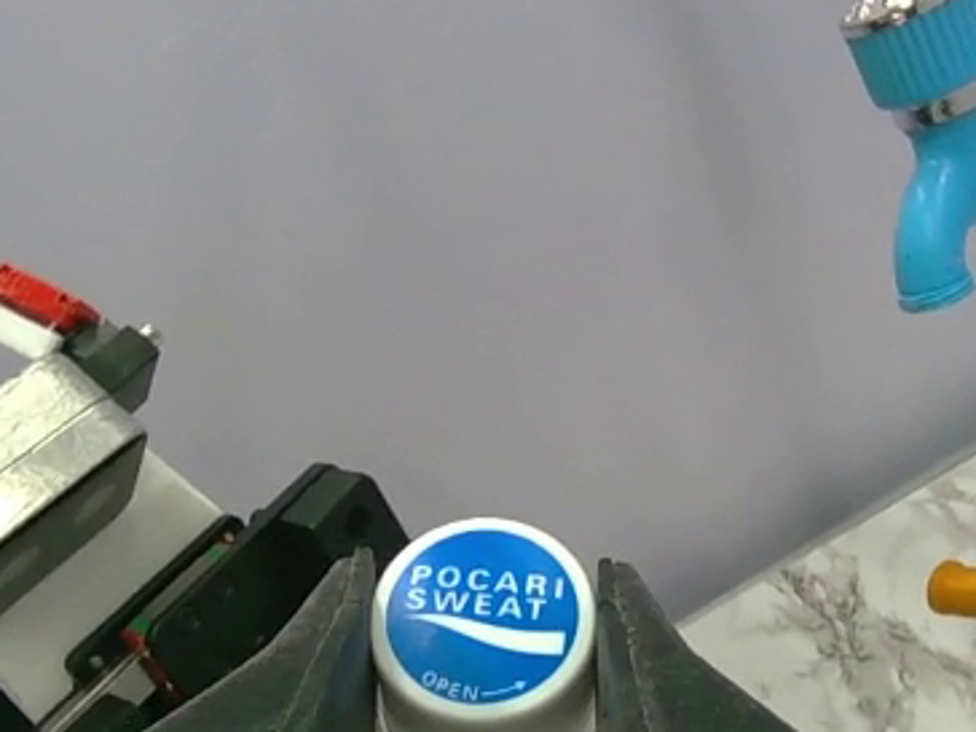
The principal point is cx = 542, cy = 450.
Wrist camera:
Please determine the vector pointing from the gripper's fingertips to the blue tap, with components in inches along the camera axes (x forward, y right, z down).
(4.3, 4.0, -4.8)
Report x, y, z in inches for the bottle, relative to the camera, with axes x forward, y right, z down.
(4.6, -0.3, 1.0)
